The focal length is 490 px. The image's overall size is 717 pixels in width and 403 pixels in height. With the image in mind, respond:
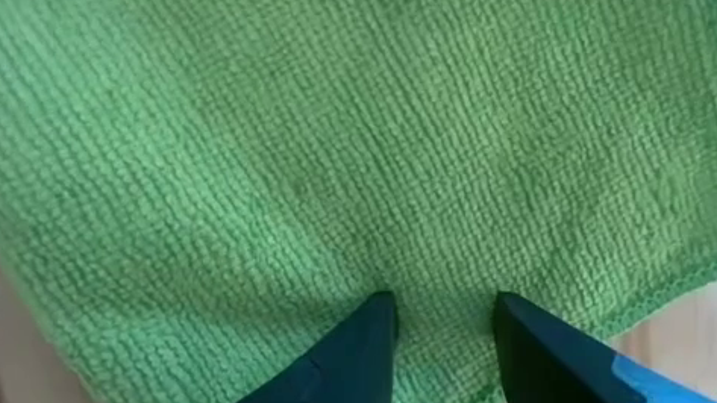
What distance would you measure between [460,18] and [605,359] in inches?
2.70

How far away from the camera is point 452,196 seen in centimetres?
10.1

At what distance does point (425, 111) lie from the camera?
0.323 feet

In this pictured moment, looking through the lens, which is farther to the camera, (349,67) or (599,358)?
(349,67)

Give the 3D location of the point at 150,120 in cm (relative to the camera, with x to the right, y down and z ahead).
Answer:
(-3.7, -1.5, 9.3)

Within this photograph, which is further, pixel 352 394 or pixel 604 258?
pixel 604 258

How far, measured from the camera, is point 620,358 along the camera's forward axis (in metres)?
0.069

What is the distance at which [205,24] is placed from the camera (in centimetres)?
9.3

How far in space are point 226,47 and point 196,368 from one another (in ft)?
0.202

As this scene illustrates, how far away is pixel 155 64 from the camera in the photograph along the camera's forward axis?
0.093 metres

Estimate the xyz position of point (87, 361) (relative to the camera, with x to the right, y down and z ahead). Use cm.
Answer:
(-5.0, 3.0, 9.3)

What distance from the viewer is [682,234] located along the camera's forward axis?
0.108 m

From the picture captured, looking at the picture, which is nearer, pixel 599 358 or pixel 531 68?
pixel 599 358

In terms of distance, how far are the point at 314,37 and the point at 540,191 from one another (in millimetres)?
56

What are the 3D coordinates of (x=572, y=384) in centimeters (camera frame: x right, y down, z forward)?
(3.0, 2.5, 6.4)

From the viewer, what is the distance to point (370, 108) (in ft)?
0.320

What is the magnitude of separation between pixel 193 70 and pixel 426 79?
44 mm

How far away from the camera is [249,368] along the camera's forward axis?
9.9 cm

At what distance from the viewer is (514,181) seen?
0.102m

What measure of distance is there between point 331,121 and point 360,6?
0.022 m

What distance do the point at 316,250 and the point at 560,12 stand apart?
0.232ft
